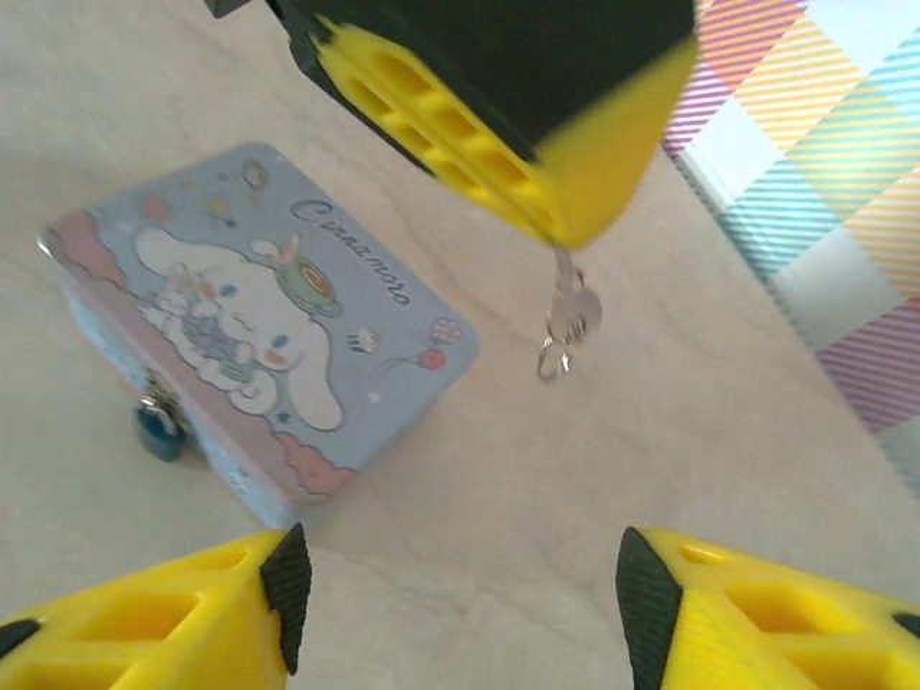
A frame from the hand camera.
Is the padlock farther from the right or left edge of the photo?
right
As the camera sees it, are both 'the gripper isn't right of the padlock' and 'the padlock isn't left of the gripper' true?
no
